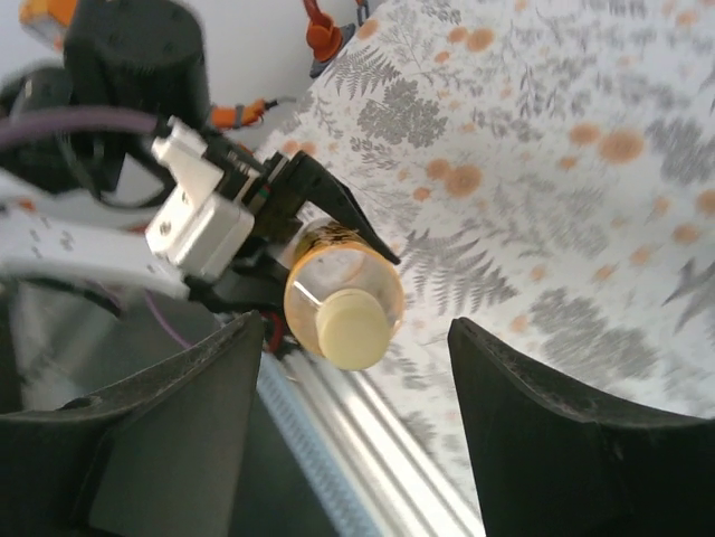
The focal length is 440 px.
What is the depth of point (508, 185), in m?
0.52
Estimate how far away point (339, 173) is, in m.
0.66
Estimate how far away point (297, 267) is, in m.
0.21
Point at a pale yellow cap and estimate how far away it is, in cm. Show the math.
Position in the image: (355, 329)
Edges: (335, 292), (368, 367)
Size in the image = √((368 - 335)² + (367 - 292)²) = 82 px
True size ≈ 3.4 cm
Depth = focal length × true size / size in the image = 440 × 3.4 / 82 = 18.2 cm
